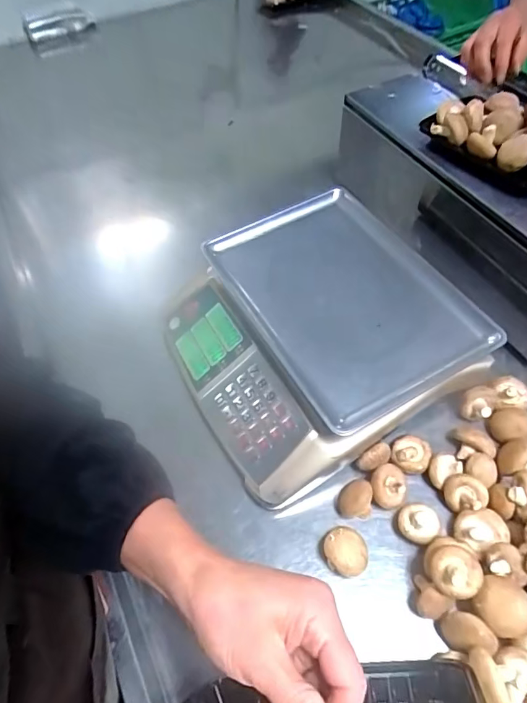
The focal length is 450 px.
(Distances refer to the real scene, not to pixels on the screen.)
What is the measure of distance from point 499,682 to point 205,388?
419mm

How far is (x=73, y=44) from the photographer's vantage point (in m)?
1.37

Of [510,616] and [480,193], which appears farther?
[480,193]

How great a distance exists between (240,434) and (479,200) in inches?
16.87

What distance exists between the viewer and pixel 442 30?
4.974 ft

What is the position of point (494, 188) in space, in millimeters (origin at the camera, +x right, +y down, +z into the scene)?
(307, -216, 597)

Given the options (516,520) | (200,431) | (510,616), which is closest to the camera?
(510,616)

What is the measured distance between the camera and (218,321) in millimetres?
609

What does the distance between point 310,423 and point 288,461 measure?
0.165 feet

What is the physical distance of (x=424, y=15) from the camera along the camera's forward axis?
1519 mm

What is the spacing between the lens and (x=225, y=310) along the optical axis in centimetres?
60.5

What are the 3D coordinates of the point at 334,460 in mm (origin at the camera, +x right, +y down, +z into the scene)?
(79, 121, 497)

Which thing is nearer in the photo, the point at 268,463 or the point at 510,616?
the point at 510,616

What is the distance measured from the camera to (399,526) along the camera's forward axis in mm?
498

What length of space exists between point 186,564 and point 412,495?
14.00 inches

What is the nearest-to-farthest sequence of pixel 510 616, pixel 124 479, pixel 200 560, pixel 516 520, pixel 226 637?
pixel 226 637
pixel 200 560
pixel 124 479
pixel 510 616
pixel 516 520

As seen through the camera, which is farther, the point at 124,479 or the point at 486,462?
the point at 486,462

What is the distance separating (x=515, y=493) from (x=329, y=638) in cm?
34.4

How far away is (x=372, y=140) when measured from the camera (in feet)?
2.38

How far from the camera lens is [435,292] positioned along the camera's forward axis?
0.57m

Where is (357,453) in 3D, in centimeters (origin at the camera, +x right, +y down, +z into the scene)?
(11.0, 11.8, 52.3)

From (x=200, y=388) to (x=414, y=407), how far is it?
0.888 ft

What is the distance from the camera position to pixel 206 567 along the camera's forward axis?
271 mm
